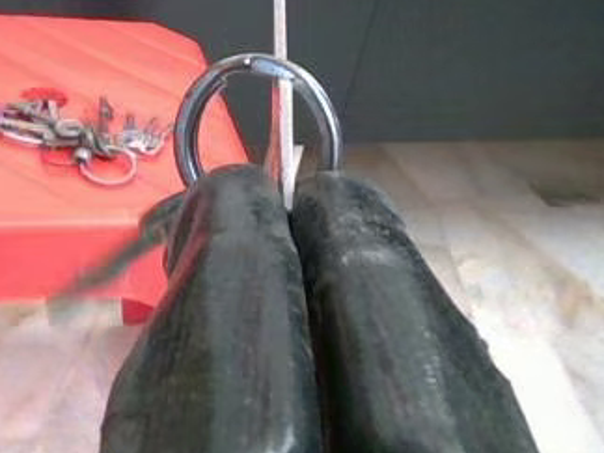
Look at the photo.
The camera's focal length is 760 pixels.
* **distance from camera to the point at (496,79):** 975 mm
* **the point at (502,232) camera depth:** 1282 mm
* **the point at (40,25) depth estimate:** 573 mm
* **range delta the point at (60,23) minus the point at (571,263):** -676 mm
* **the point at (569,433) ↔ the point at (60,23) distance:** 771 mm
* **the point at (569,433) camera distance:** 975 mm
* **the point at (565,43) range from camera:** 980 mm
